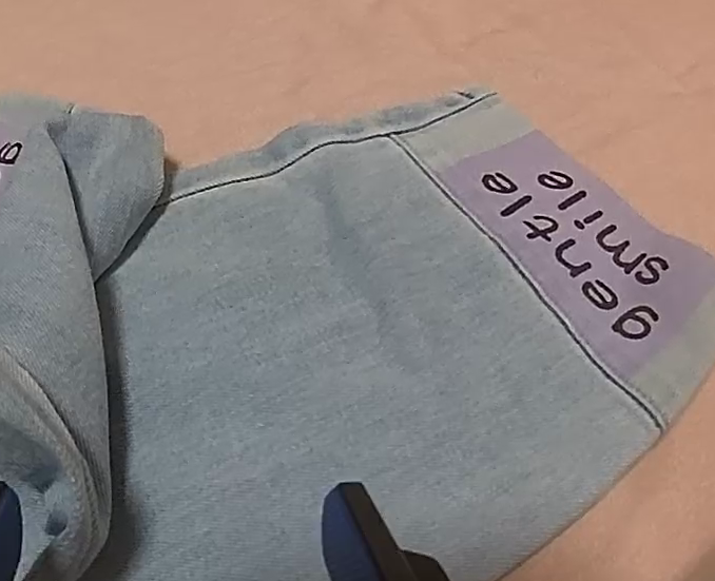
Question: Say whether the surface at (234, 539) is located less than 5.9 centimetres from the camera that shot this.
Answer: no

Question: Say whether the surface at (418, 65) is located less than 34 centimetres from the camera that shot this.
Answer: yes

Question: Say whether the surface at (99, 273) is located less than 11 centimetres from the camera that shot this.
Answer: no

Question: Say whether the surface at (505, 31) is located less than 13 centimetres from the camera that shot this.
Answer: no

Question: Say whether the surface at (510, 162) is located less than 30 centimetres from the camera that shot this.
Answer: yes

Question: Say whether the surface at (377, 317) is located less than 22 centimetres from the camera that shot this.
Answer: yes

